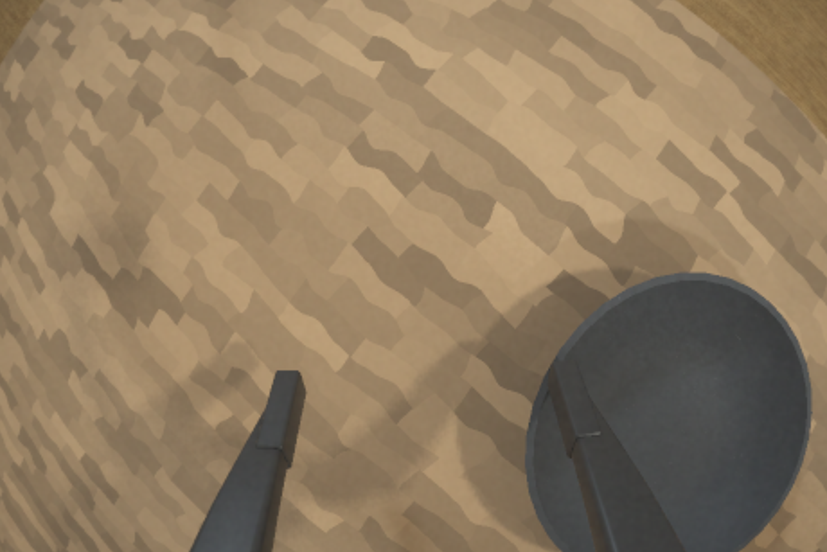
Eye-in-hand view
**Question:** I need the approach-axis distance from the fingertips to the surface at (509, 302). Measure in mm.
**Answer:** 42 mm

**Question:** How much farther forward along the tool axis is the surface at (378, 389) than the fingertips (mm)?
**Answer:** 26 mm

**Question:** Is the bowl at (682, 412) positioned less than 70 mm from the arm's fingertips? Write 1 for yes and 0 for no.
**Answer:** 0

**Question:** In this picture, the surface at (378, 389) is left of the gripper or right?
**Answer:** Left

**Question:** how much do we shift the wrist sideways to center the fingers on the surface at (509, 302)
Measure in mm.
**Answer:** Right: 35 mm

